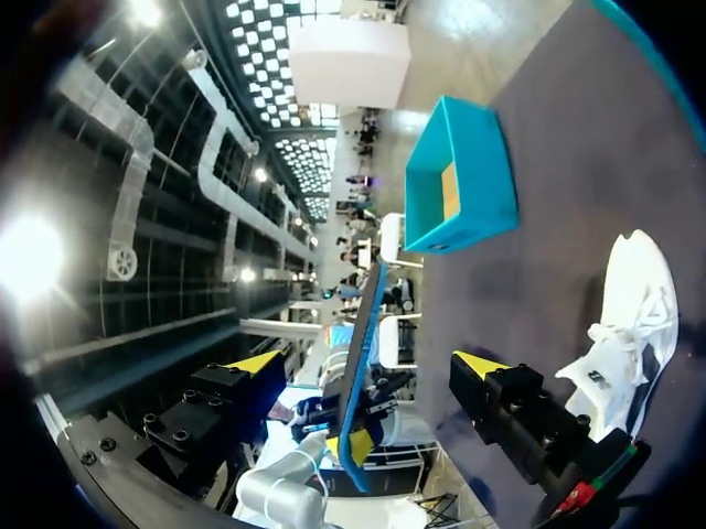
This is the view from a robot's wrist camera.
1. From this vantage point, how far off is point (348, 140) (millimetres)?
~6247 mm
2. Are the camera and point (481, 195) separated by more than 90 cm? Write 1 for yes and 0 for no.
0
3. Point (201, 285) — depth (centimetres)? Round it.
~429 cm
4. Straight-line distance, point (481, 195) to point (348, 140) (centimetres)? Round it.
~706 cm
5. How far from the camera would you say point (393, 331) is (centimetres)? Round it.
~185 cm
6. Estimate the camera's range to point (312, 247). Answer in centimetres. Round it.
~712 cm
